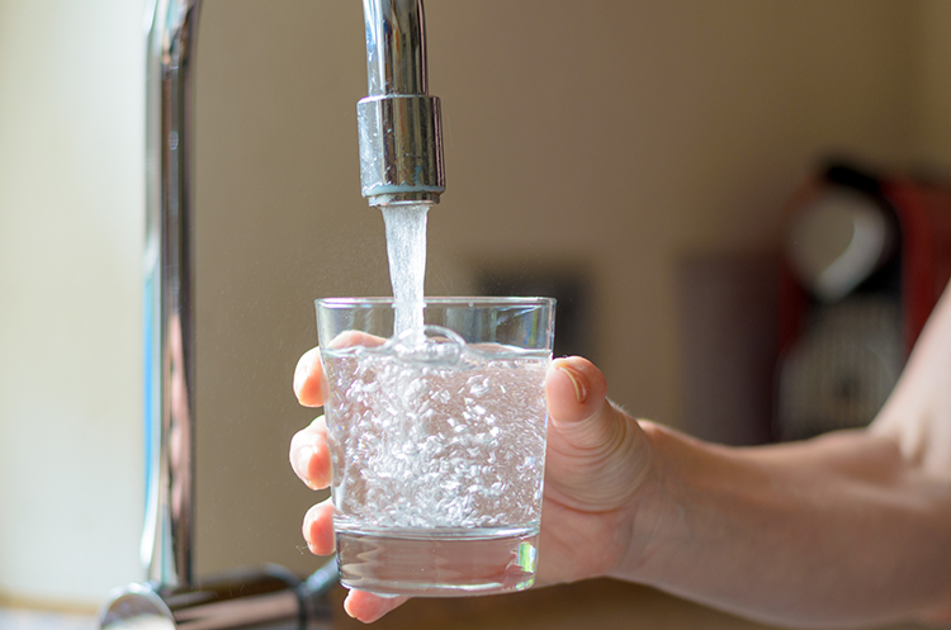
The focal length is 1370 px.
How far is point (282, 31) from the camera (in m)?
0.519
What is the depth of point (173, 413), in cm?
62.3
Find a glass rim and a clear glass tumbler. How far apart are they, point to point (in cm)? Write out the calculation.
Glass rim: pixel (439, 301), depth: about 45.3 cm
Clear glass tumbler: pixel (436, 440), depth: about 44.8 cm
Offset across the image: about 4.6 cm
Depth offset = 45.3 - 44.8 = 0.5 cm
Straight-line distance = sqrt(offset across the image^2 + depth offset^2) = sqrt(4.6^2 + 0.5^2) = 4.6 cm
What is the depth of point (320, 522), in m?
0.514
